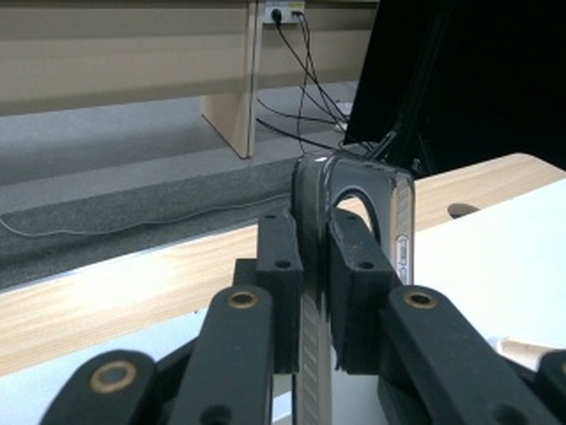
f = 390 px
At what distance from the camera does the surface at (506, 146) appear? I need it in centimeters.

~121.9 centimeters.

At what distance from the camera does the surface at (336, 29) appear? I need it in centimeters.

~158.9 centimeters.

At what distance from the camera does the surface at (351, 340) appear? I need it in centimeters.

~8.2 centimeters.

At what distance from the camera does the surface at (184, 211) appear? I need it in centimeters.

~146.8 centimeters.

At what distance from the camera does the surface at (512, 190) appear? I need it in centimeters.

~52.7 centimeters.

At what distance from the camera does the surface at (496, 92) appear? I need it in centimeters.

~120.0 centimeters.

